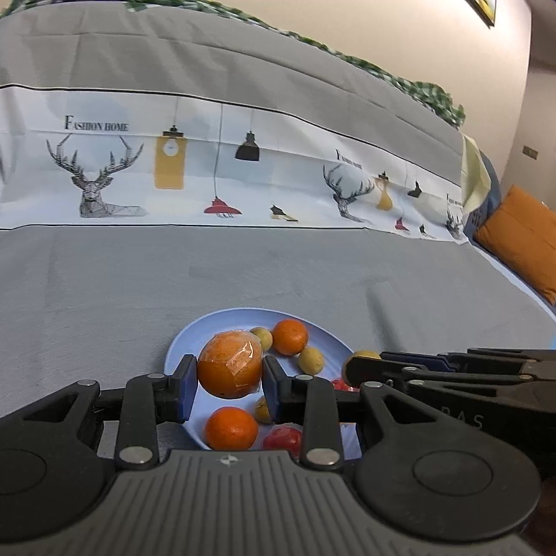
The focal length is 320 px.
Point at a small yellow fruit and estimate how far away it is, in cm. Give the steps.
Position in the image: (310, 362)
Edges: (301, 351), (321, 371)
Size in the image = sqrt((321 - 301)^2 + (371 - 351)^2) = 28 px
Actual size ≈ 2.8 cm
Distance from the camera = focal length * actual size / size in the image = 320 * 2.8 / 28 = 32.0 cm
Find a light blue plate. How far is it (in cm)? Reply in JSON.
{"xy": [196, 335], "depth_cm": 30.1}
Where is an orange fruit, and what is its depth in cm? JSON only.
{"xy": [230, 427], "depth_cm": 21.0}
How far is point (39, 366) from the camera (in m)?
0.237
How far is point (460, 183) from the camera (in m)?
1.004
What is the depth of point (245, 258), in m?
0.489
